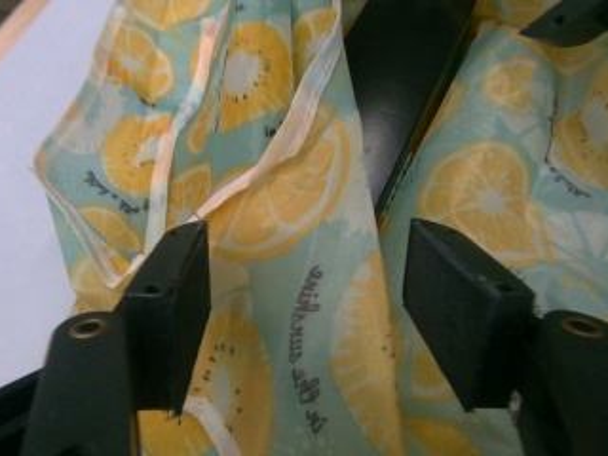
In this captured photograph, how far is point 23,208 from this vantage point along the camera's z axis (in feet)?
0.834

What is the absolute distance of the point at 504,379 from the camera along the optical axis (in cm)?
7.5

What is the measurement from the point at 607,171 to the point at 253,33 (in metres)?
0.141

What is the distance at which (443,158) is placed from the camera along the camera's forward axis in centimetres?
15.8

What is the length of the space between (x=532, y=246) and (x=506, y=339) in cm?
7.6

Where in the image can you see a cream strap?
[282, 151]

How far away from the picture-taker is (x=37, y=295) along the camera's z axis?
22.4cm

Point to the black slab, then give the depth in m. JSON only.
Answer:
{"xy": [405, 86], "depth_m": 0.179}

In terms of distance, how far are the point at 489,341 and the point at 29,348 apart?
9.13 inches

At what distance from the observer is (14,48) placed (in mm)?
337

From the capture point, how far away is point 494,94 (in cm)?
17.1

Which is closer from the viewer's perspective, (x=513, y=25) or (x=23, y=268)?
(x=513, y=25)

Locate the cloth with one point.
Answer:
(291, 190)

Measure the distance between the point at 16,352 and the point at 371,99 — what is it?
0.737 feet

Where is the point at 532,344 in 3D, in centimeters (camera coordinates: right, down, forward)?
(3.7, 1.9, 7.1)

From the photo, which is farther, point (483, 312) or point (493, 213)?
point (493, 213)

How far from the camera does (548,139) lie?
0.168 metres

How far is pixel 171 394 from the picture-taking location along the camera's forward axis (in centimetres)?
7.1

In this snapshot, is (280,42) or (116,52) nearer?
(280,42)

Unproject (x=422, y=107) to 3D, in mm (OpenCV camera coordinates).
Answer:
(48, -49, 174)
